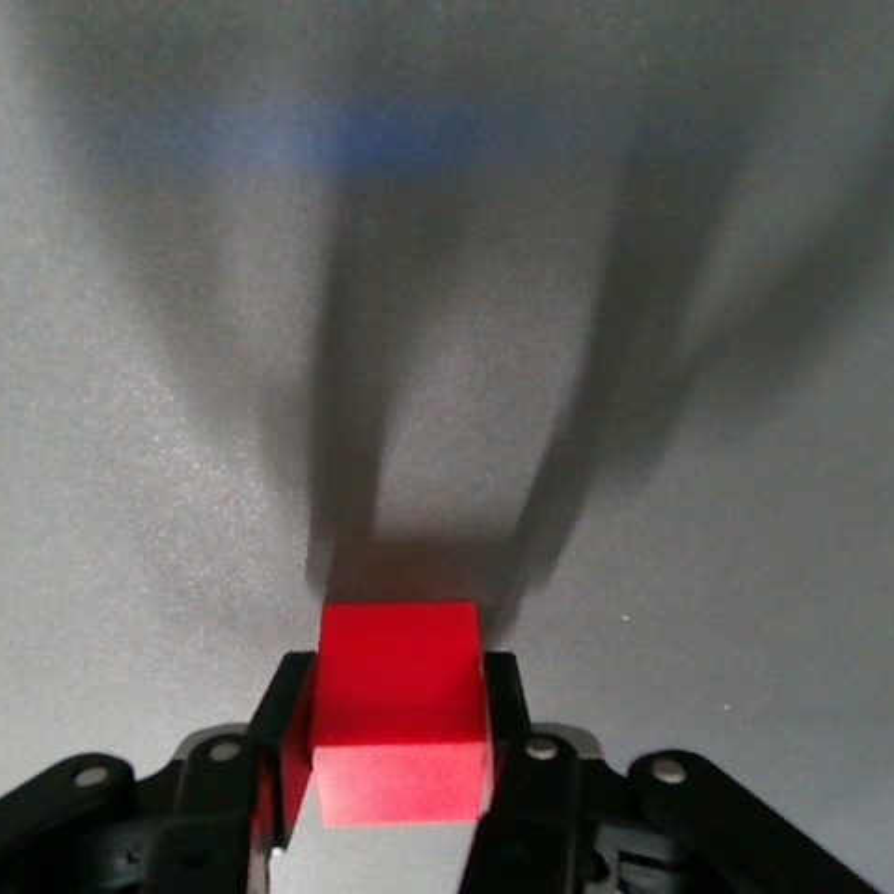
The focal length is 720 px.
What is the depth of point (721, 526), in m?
0.152
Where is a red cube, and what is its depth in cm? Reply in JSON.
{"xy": [395, 712], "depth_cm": 14.0}
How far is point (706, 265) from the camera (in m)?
0.115
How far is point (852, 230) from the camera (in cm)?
11.3
